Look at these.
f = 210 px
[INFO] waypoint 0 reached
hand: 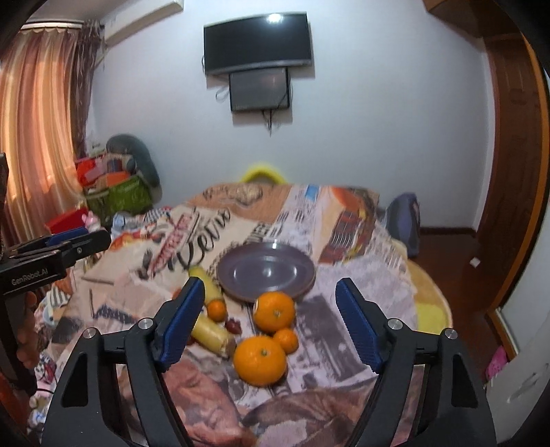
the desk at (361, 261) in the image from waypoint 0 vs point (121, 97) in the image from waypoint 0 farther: Point (121, 97) in the image from waypoint 0.
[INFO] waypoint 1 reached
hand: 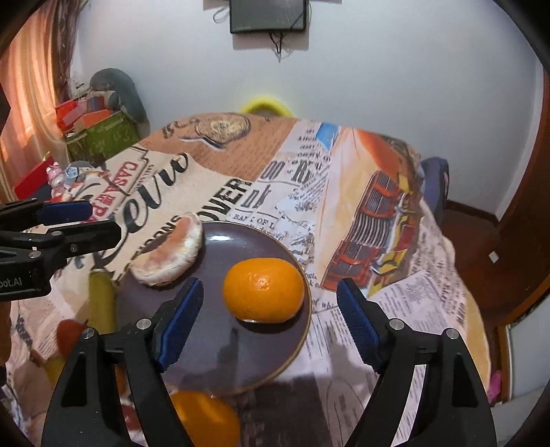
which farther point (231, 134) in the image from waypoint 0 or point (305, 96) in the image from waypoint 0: Point (231, 134) in the image from waypoint 0.
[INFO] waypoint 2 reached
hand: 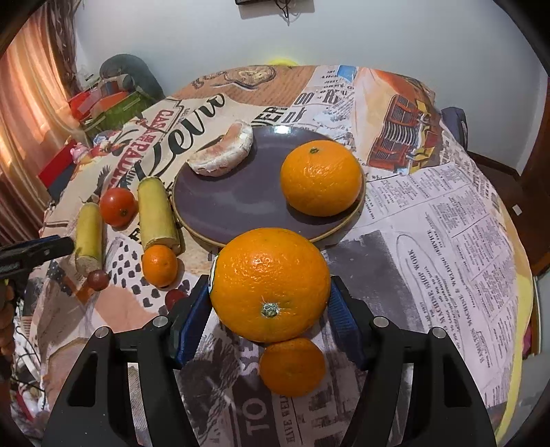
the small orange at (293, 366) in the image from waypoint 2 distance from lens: 0.09 metres.
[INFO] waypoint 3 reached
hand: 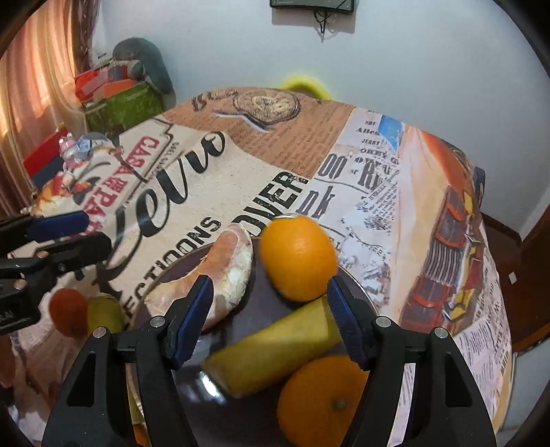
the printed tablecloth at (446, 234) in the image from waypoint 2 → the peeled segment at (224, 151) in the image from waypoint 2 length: 0.24 metres.
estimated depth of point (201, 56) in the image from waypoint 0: 1.13 metres.
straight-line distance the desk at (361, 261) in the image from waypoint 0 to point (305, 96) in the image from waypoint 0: 1.23 metres.
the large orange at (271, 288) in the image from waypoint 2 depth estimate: 0.09 metres.
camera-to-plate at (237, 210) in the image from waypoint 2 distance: 0.20 metres.
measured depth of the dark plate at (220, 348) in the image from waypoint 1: 0.16 metres.
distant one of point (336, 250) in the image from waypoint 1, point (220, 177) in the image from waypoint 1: Point (220, 177) in the image from waypoint 1.
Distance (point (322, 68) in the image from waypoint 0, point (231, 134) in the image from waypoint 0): 0.80 metres.
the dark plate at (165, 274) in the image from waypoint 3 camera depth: 0.15 metres.
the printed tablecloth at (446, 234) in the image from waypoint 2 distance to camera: 0.15 metres.
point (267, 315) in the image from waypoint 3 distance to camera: 0.16 metres.
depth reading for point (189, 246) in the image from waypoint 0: 0.50 metres.
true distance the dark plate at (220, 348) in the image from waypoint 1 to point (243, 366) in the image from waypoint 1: 0.03 metres.
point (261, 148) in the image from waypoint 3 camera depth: 0.30 metres.
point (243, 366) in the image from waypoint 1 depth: 0.15 metres.
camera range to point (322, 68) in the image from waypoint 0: 1.10 metres.
